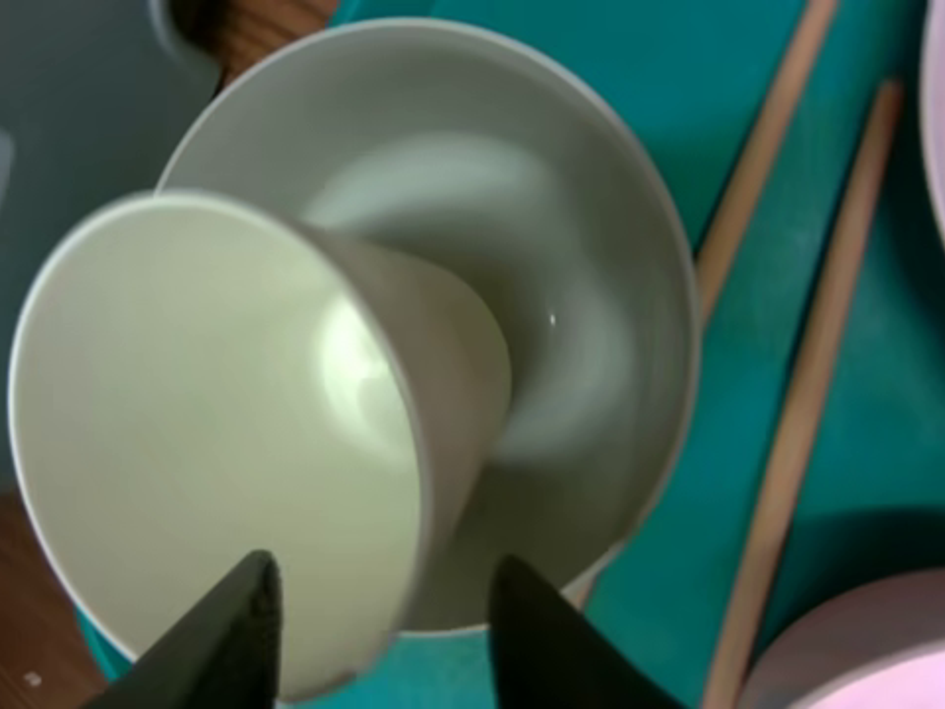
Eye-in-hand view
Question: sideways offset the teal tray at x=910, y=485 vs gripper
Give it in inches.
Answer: right by 4.3

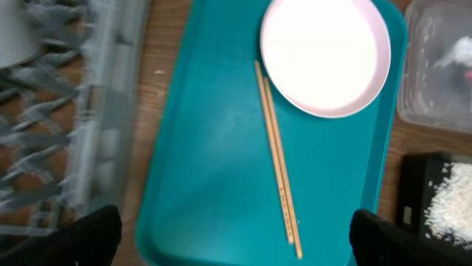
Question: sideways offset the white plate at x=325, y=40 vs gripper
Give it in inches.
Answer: right by 4.9

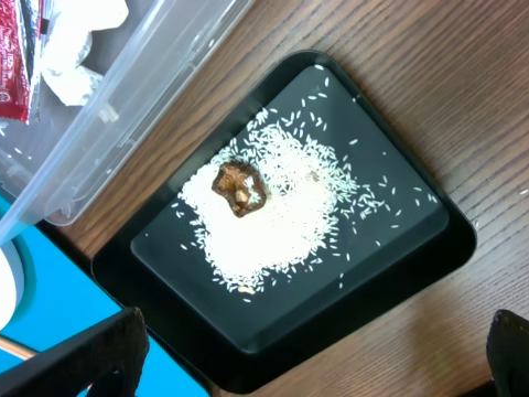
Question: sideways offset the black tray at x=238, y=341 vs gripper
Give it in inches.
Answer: left by 3.1

